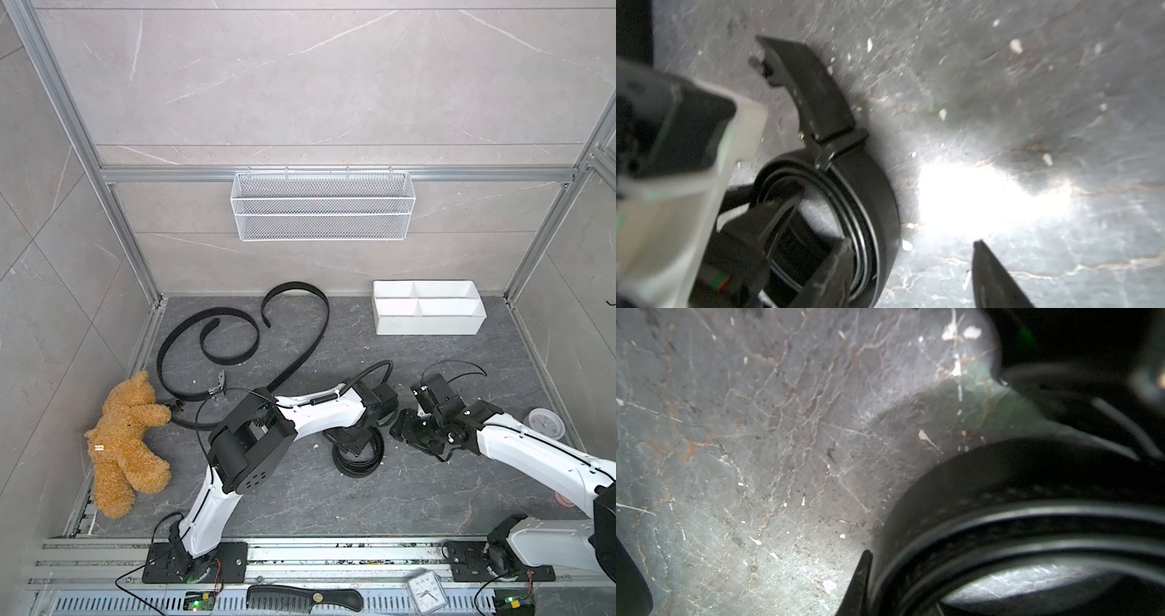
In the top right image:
Query: In the left-right direction, how far is the stiffer keeper located at 839,137 from the fingers?
Result: left 4.8 cm
Query: Vertical misalignment, gripper frame, to the stiffer keeper located at 839,137: how much and which way?
Result: up 1.7 cm
Query: Determine if the end effector, advanced 8 cm along its pointing direction, would still be short of the stiffer keeper located at 839,137. Write 1 for yes and 0 for no.
Result: 0
